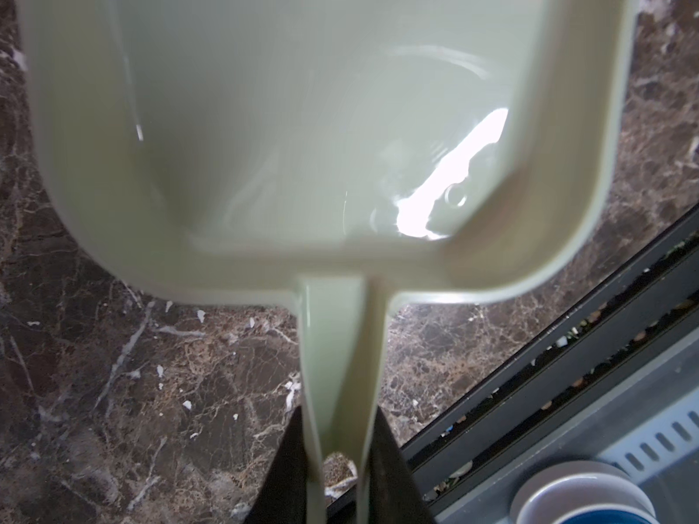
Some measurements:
Q: How far does the camera sit from the point at (590, 445)?
(1) 20.8cm
(2) 34.0cm
A: (1)
Q: Is it more than 10cm from the camera to the point at (76, 355)?
(1) Yes
(2) No
A: (1)
Q: How far do you reckon the point at (37, 308) is from the point at (129, 411)?
(1) 5.6cm
(2) 9.5cm
(3) 27.6cm
(4) 16.2cm
A: (2)
Q: What distance separates the point at (386, 374) from the camera?
(1) 20.4cm
(2) 13.2cm
(3) 31.3cm
A: (1)
Q: How far away does the point at (129, 411) sit from the point where this was shot?
(1) 47.1cm
(2) 22.0cm
A: (2)
Q: What's the range from the camera to the point at (127, 425)?
(1) 22.3cm
(2) 12.1cm
A: (1)
Q: distance from camera to the point at (261, 470)?
(1) 40.9cm
(2) 12.7cm
(3) 22.8cm
A: (3)
